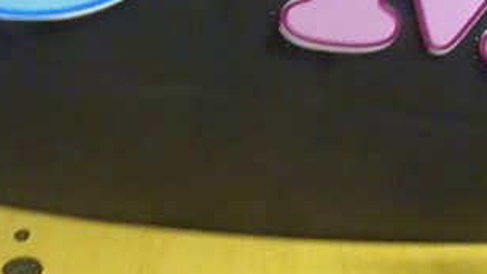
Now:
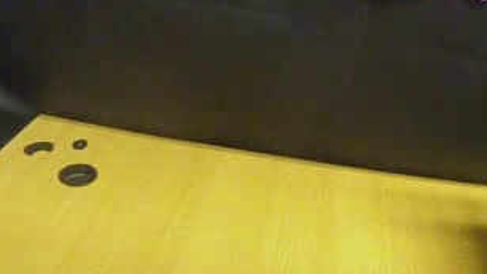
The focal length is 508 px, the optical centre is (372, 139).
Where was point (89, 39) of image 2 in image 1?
[18, 120]
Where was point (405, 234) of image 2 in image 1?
out of view
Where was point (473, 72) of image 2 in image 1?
[434, 130]
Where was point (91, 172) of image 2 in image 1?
[36, 265]
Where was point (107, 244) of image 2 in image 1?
out of view
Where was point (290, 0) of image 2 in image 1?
[228, 68]
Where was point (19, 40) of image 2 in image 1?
out of view
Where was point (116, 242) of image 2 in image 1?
out of view
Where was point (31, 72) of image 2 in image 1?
out of view
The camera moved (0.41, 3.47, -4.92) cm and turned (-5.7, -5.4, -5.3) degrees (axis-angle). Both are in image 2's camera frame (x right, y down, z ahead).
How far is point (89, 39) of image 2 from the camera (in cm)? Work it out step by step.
In image 1: (18, 120)
Lens distortion: too large to triangulate
Estimated depth: about 56.1 cm
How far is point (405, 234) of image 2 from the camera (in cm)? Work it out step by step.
In image 1: out of view, so can't triangulate
Estimated depth: about 63.6 cm
